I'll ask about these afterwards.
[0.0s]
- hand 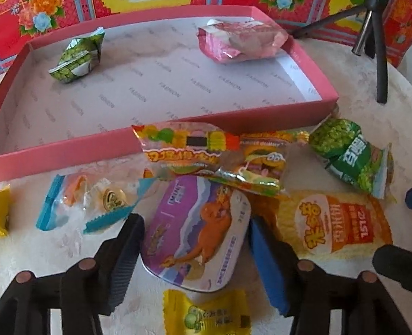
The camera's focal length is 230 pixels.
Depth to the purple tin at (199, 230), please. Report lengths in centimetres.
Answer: 10.5 cm
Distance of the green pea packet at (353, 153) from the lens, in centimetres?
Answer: 12.4 cm
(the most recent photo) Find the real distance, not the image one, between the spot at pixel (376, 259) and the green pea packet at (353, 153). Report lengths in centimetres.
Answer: 6.7 cm
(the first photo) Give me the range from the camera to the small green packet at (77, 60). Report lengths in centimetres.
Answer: 15.6 cm
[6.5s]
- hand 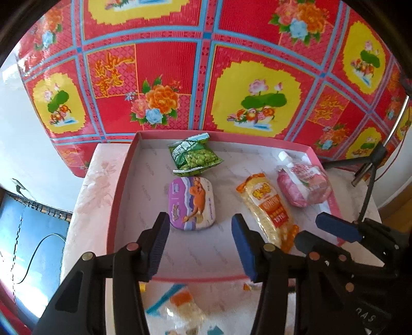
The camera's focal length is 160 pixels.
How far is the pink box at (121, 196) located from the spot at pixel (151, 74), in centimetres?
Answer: 13.7 cm
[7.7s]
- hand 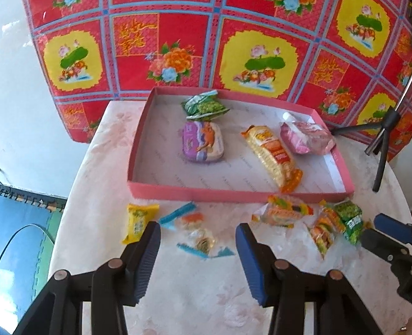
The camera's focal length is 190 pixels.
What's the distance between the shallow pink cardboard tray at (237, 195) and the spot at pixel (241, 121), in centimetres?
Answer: 14.6 cm
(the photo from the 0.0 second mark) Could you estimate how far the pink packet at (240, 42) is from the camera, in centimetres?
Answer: 16.5 cm
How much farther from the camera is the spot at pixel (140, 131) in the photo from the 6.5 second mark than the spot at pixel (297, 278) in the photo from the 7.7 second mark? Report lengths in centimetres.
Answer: 12.9 cm
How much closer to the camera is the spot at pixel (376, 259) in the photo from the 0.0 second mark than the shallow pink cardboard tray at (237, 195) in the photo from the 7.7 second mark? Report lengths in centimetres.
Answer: 9.1 cm
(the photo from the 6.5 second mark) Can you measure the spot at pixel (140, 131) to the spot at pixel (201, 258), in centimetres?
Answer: 17.1 cm
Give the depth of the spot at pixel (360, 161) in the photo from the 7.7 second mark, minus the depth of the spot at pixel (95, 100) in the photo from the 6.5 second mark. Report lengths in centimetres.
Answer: 13.8 cm
